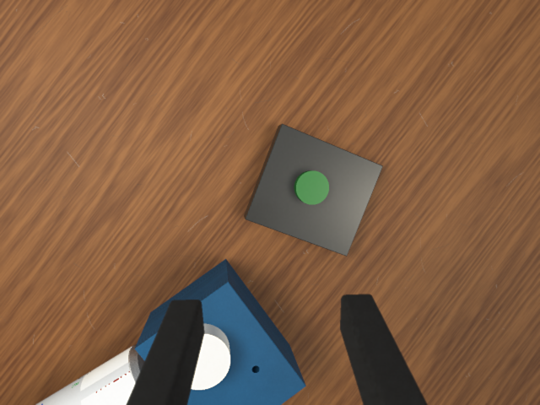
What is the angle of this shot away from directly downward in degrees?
10
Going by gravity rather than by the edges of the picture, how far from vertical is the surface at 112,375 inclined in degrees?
35
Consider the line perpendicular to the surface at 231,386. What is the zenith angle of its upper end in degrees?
0
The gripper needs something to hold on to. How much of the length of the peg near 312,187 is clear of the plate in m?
0.007
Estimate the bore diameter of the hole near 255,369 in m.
0.005
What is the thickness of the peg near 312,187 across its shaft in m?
0.026
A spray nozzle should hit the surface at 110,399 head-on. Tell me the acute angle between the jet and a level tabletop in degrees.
66
